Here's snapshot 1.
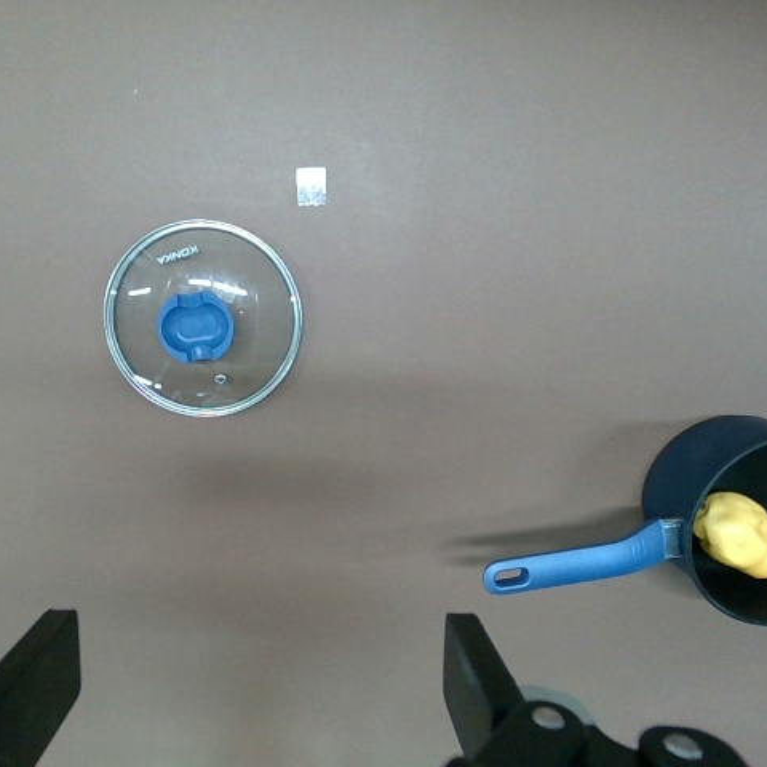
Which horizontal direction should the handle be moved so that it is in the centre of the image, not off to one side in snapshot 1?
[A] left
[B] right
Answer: A
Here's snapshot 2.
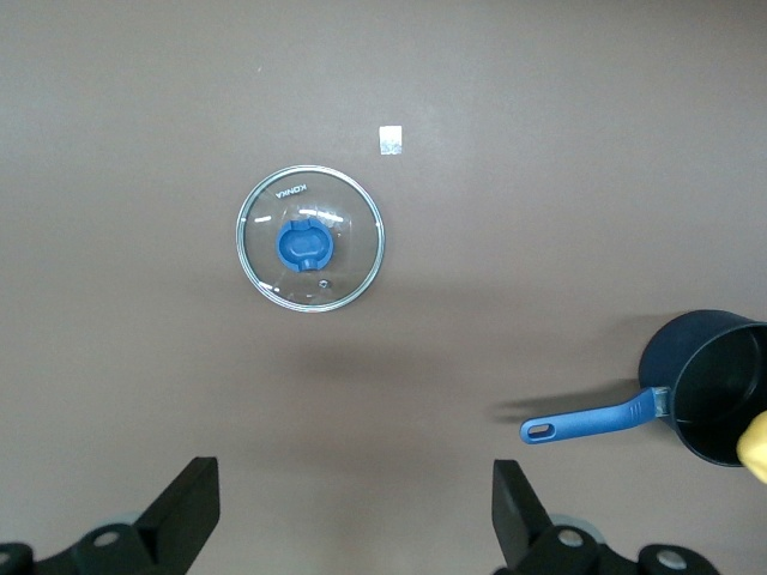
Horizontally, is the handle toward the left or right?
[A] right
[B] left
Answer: A
